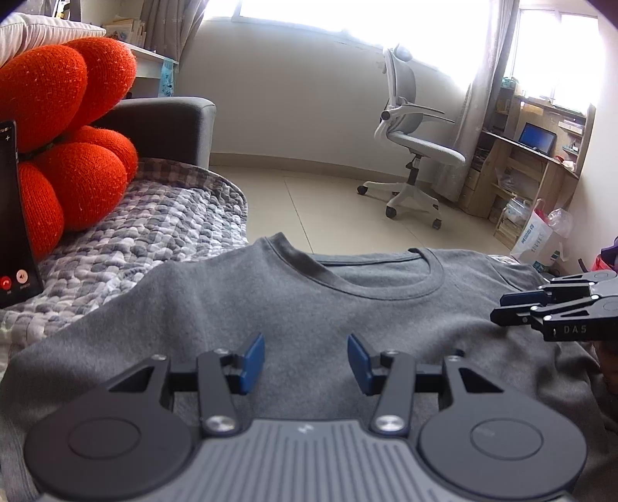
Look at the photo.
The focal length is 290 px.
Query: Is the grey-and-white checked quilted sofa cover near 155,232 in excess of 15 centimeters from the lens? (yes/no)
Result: Yes
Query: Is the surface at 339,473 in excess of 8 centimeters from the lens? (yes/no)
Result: No
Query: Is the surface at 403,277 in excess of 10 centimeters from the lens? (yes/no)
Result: Yes
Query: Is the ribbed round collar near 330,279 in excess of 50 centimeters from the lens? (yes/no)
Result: No
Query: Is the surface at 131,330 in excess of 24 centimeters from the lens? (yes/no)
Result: No
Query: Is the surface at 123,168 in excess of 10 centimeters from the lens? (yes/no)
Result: Yes
